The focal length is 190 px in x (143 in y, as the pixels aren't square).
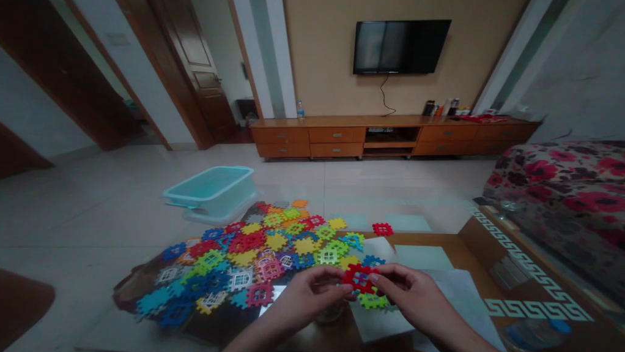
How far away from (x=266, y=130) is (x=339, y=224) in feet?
5.304

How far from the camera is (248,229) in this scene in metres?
0.550

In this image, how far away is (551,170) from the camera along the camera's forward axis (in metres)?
0.782

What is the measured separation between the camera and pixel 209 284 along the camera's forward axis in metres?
0.410

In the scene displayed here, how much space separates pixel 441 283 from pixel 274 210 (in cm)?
72.1

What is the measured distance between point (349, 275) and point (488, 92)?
8.328 feet

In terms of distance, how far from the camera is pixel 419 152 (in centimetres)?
181.2

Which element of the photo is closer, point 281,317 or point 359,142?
point 281,317

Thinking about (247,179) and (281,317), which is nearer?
(281,317)

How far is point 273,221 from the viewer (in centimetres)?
58.5

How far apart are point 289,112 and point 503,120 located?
2056mm

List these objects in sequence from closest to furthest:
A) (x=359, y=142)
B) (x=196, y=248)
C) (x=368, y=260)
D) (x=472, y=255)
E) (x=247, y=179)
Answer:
(x=368, y=260)
(x=196, y=248)
(x=247, y=179)
(x=472, y=255)
(x=359, y=142)

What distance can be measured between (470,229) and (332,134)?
1349 millimetres

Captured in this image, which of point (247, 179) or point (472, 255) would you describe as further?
point (472, 255)

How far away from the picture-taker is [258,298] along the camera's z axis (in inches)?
15.04

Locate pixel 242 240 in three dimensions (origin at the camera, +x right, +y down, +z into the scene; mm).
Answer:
(-184, 226, 505)

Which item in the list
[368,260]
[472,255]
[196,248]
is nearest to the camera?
[368,260]

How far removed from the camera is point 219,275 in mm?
425

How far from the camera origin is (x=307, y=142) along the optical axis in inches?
73.42

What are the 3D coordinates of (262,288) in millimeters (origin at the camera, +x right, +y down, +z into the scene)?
(-105, 317, 395)

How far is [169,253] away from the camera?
0.518 m

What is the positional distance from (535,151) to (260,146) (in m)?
2.000

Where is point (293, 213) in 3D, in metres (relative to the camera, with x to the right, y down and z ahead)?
(-0.060, 0.162, 0.619)
